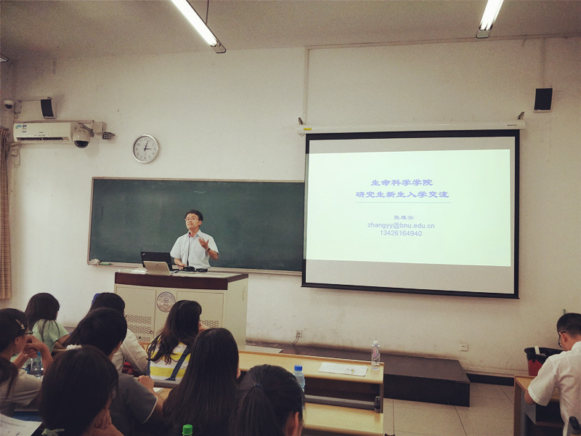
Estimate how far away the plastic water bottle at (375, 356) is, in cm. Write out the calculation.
Edge pixels: (375, 340), (375, 369)
Actual span ≈ 21.8 cm
Apparent span = 369 - 340 = 29 px
Focal length ≈ 420 px
Depth = focal length · actual span / apparent span = 420 · 21.8 / 29 = 315.7 cm
